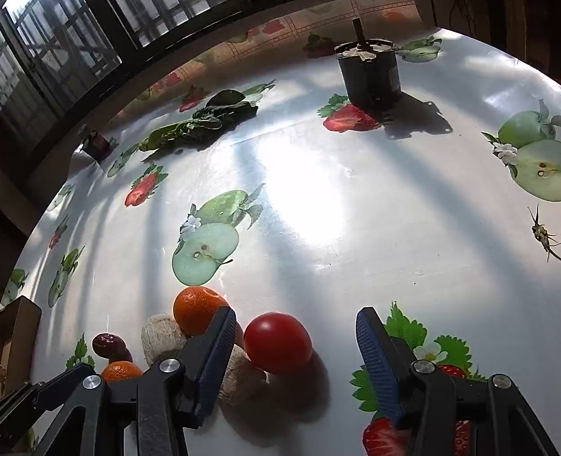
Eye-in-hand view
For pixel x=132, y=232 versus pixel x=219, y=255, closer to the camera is pixel x=219, y=255.
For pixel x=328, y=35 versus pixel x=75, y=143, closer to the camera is pixel x=328, y=35.
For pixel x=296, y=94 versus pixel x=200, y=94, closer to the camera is pixel x=296, y=94.
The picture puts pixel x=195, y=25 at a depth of 38.8 inches.
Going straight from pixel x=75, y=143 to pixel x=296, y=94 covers 62.0 inches.
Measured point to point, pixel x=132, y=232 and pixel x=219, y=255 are 5.4 inches apart.
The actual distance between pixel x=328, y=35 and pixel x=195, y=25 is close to 37.4 inches.
